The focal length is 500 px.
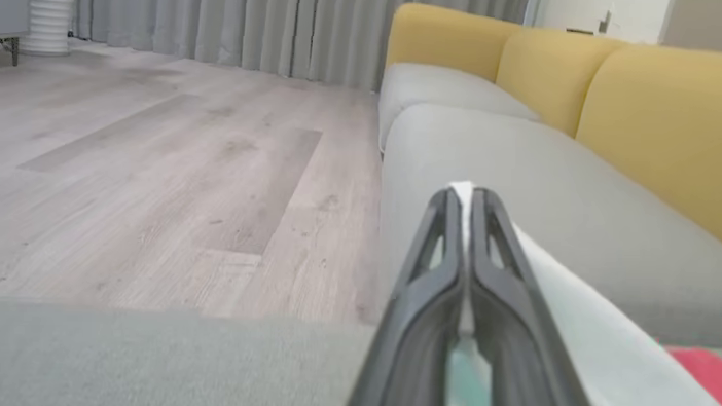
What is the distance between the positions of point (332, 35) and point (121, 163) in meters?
2.129

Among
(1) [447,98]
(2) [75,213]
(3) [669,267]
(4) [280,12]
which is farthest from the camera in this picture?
(4) [280,12]

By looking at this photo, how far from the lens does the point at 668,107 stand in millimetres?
1069

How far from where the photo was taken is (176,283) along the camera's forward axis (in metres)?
1.119

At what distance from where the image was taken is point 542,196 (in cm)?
79.3

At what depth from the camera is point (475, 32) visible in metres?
2.606

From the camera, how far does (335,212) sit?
154.9 cm

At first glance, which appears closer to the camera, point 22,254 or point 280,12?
point 22,254

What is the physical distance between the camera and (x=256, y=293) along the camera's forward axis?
1.121m

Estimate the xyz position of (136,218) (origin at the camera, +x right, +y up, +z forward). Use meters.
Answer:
(-0.538, -0.034, 1.357)

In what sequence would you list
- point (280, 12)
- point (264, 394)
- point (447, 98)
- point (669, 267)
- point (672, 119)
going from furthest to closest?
1. point (280, 12)
2. point (447, 98)
3. point (672, 119)
4. point (669, 267)
5. point (264, 394)

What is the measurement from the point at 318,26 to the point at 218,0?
0.645 m

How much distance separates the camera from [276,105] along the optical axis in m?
2.702

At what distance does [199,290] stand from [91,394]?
0.796 m

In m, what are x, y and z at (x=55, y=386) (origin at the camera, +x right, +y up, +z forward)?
(-0.175, -0.106, 0.333)

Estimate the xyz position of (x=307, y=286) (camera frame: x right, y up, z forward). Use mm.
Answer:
(-111, -181, 1160)

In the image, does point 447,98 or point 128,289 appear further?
point 447,98

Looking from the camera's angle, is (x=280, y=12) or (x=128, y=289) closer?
(x=128, y=289)

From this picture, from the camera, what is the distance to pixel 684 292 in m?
0.596

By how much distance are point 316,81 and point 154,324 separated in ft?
10.848

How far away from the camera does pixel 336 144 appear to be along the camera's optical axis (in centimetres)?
222.4

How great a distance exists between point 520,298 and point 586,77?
1.691 m

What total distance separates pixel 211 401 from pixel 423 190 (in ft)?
1.833
